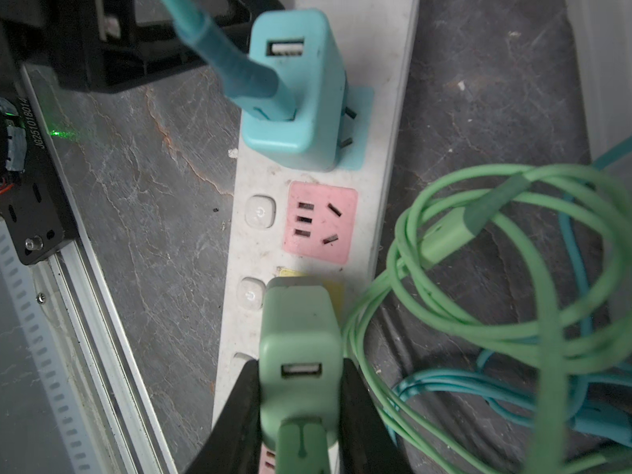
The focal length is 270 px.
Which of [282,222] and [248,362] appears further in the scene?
[282,222]

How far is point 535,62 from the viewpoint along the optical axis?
12.6 cm

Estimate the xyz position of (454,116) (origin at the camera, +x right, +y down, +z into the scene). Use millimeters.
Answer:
(69, -57, 137)

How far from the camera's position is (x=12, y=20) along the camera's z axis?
61 mm

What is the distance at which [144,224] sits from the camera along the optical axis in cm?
19.6

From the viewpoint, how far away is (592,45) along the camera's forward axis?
4.33 inches

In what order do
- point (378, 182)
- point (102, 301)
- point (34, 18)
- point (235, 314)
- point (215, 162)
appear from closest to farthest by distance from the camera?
1. point (34, 18)
2. point (378, 182)
3. point (235, 314)
4. point (215, 162)
5. point (102, 301)

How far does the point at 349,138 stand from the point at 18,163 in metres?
0.275

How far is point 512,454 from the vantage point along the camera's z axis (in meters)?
0.151

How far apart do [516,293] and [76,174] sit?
0.316m

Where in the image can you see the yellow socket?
(332, 288)

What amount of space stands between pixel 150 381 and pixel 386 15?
275 mm

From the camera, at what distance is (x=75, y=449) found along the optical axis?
246 mm

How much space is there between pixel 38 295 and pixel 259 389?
28.0 cm

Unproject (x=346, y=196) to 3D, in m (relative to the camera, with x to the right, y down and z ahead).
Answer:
(0.014, -0.018, 0.125)

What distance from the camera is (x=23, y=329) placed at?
248 millimetres

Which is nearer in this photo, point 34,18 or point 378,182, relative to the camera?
point 34,18

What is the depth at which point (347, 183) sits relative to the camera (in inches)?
4.90

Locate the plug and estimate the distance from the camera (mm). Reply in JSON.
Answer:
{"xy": [300, 325], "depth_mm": 83}
